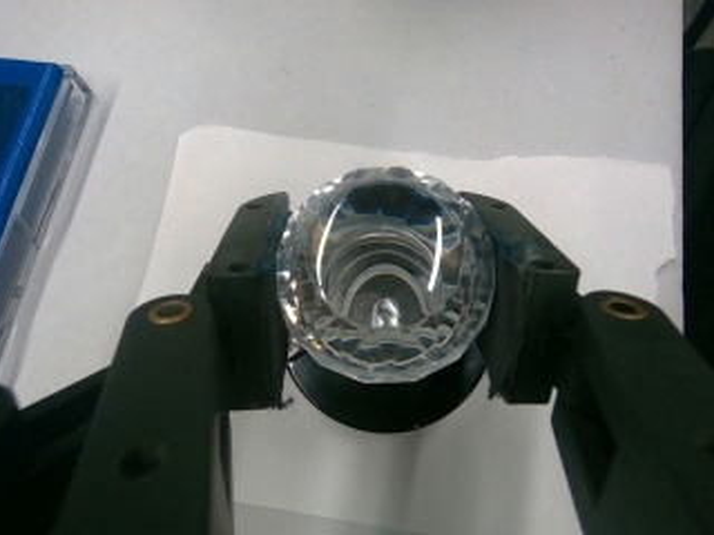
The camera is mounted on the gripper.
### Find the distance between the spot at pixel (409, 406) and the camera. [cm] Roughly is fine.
10 cm

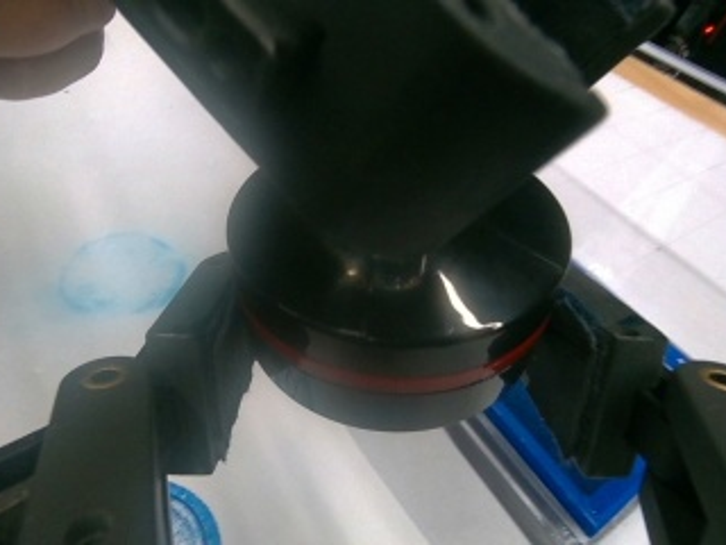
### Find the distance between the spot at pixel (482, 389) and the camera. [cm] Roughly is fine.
8 cm

